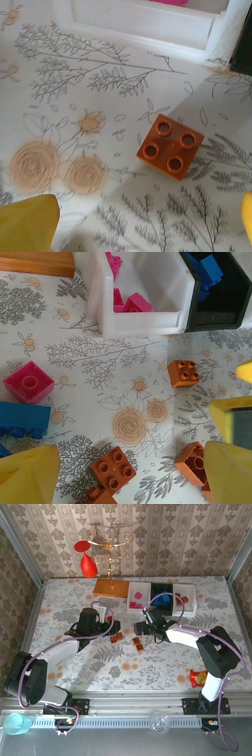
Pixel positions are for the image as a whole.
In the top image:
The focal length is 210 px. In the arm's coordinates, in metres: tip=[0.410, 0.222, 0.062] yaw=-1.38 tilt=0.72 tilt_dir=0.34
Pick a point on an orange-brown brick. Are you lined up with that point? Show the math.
Orange-brown brick: pixel (169, 147)
Going straight down, the gripper lands at: (159, 197)
Error right in the picture ~ 0.009 m
Error up in the picture ~ 0.031 m
Picture right, in the arm's axes = (cos(yaw), sin(yaw)) = (cos(-1.38), sin(-1.38)) = (0.190, -0.982)
Picture up, in the arm's axes = (-sin(yaw), cos(yaw)) = (0.982, 0.190)
Move = error right * picture right + error up * picture up = 0.009 * (0.190, -0.982) + 0.031 * (0.982, 0.190) = (0.032, -0.003) m
Goal = tip + move = (0.410, 0.222) + (0.032, -0.003) = (0.442, 0.219) m
Distance to move = sqrt(0.032**2 + (-0.003)**2) = 0.032 m
Lined up (within 0.02 m)? 0.032 >= 0.02, so no
